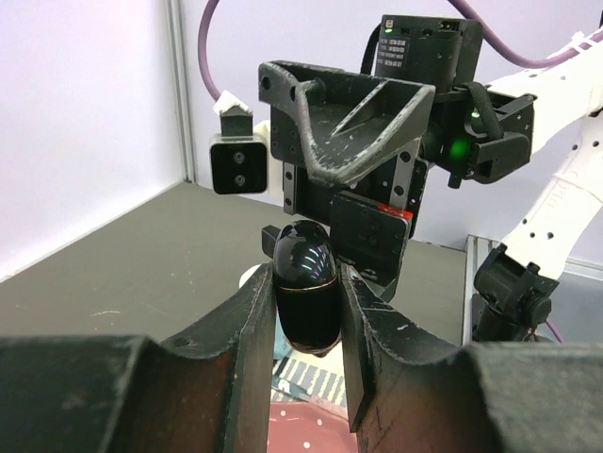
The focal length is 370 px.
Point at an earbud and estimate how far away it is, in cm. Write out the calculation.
Location: (306, 278)
Opposite edges: (298, 222), (317, 354)
Apparent size = √((317 − 298)² + (354 − 222)²) = 133 px
Real size ≈ 4.8 cm
Distance = focal length × real size / apparent size = 370 × 4.8 / 133 = 13.4 cm
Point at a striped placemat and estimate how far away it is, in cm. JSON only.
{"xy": [321, 382], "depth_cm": 46.6}
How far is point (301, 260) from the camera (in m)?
0.125
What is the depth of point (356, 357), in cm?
8.6
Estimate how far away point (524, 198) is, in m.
0.737
